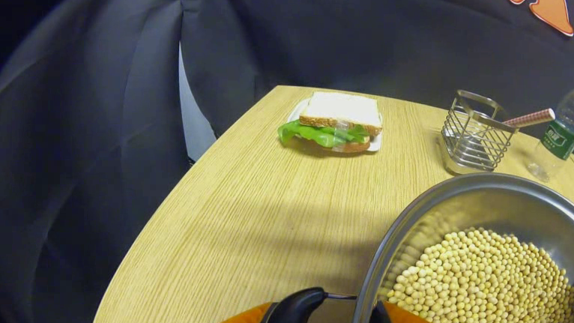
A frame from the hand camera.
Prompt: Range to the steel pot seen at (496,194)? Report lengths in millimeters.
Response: Roughly 155 millimeters from the viewpoint.

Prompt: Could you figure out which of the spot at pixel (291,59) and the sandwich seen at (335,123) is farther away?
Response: The spot at pixel (291,59) is the farther one.

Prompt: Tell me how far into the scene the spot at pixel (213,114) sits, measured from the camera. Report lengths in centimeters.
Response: Roughly 71.5 centimeters from the viewpoint.

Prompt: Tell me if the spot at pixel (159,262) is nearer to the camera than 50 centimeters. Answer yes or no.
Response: yes

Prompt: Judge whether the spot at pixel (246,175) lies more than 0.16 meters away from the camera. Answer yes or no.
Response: yes

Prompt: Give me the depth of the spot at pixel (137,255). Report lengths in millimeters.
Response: Roughly 202 millimeters.

